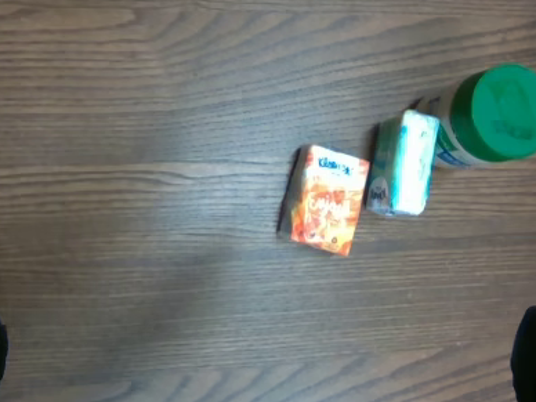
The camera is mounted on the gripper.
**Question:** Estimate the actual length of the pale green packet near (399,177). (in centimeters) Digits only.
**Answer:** 7.7

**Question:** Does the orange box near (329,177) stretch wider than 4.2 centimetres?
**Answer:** Yep.

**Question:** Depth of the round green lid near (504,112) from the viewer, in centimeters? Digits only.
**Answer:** 30.1

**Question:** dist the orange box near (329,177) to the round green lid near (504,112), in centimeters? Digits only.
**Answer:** 12.6

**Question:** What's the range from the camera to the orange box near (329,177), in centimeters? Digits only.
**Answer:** 33.7

